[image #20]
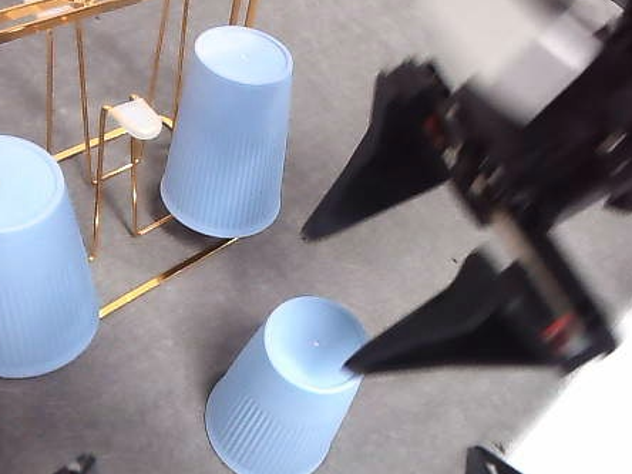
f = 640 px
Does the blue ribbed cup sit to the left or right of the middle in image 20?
left
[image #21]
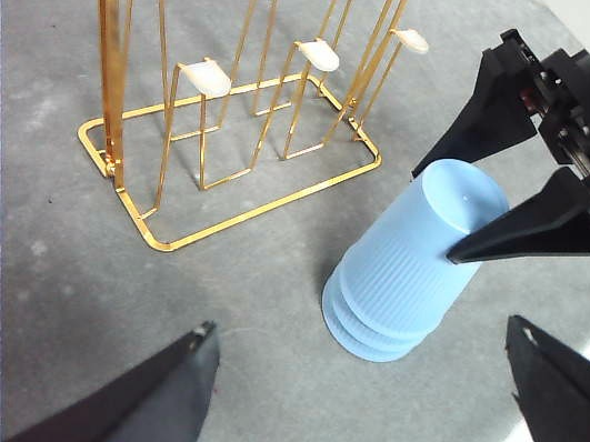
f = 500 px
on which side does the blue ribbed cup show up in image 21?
right
